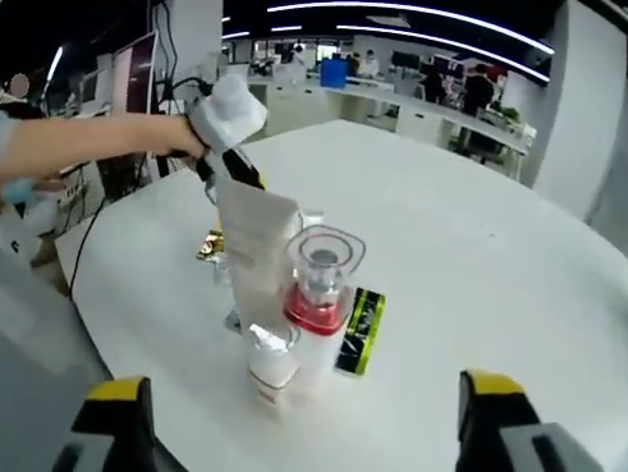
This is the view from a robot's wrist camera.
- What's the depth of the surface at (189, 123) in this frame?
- 26.5 centimetres
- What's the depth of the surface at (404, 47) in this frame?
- 383.2 centimetres
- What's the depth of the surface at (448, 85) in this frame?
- 326.4 centimetres
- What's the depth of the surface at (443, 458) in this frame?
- 16.2 centimetres
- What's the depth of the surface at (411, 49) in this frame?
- 379.6 centimetres
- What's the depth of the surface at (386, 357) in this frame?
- 25.7 centimetres
